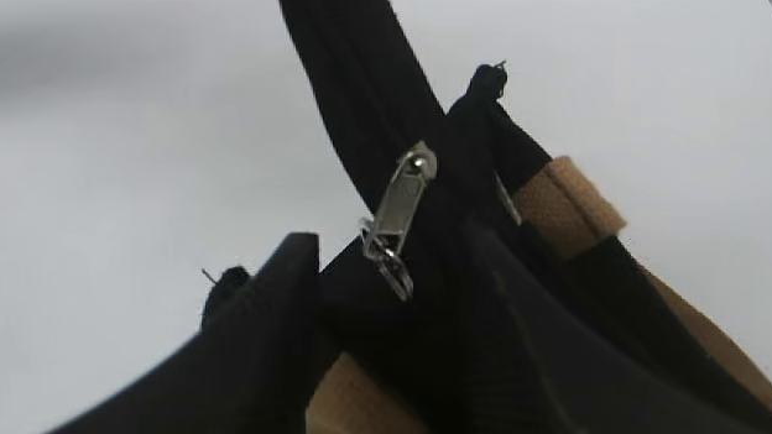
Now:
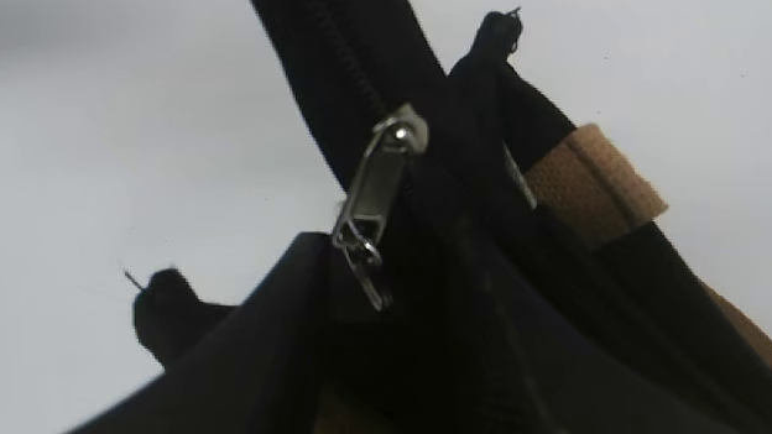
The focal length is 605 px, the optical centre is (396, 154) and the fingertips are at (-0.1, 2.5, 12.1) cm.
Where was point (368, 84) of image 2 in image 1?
[390, 126]
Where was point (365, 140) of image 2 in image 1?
[391, 169]
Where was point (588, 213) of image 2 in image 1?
[563, 228]
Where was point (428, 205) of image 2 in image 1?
[431, 221]
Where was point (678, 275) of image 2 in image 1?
[635, 279]
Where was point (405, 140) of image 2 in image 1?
[421, 168]
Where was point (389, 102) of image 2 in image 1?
[407, 139]
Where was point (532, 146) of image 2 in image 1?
[517, 174]
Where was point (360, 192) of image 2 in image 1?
[386, 212]
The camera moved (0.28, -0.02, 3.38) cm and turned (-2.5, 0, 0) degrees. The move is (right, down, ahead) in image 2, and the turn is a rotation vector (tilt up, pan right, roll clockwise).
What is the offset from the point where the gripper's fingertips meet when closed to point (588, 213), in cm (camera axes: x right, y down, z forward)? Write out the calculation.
In image 1: (563, 228)
Lens distortion: small
Corrected for the turn = (563, 228) rotated by (2.5, 0, 0) degrees = (562, 201)
Parallax in x = 562 - 588 = -26 px
Pixels from centre = 562 - 396 = 166 px
Depth = (focal length · move right - pixels from centre · move ahead) / parallax = (605 · 0.28 - 166 · 3.38) / (-26) = (169.4 - 561.08) / (-26) = -391.68 / (-26) = 15.1 cm
Right of the camera = (x - centre x) · depth / focal length = (588 - 396) · 15.1 / 605 = 4.8 cm
Down from the camera = (y - centre y) · depth / focal length = (213 - 154) · 15.1 / 605 = 1.5 cm
From the fingertips = (right, down, depth) - fingertips = (4.8, 1.5, 15.1) - (-0.1, 2.5, 12.1) = (4.9, -1.0, 3.0) cm
If I closed now, would that point be between the fingertips? no
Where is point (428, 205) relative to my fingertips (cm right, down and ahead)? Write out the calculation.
In image 1: (431, 221)
Lens distortion: small
Corrected for the turn = (431, 221) rotated by (2.5, 0, 0) degrees = (431, 194)
Parallax in y = 194 - 205 = -11 px
Pixels from centre = 194 - 154 = 40 px
Depth = (focal length · move down - pixels from centre · move ahead) / parallax = (605 · (-0.02) - 40 · 3.38) / (-11) = (-12.1 - 135.2) / (-11) = -147.3 / (-11) = 13.4 cm
Right of the camera = (x - centre x) · depth / focal length = (428 - 396) · 13.4 / 605 = 0.7 cm
Down from the camera = (y - centre y) · depth / focal length = (205 - 154) · 13.4 / 605 = 1.1 cm
From the fingertips = (right, down, depth) - fingertips = (0.7, 1.1, 13.4) - (-0.1, 2.5, 12.1) = (0.8, -1.4, 1.3) cm
If I closed now, would that point be between the fingertips? no
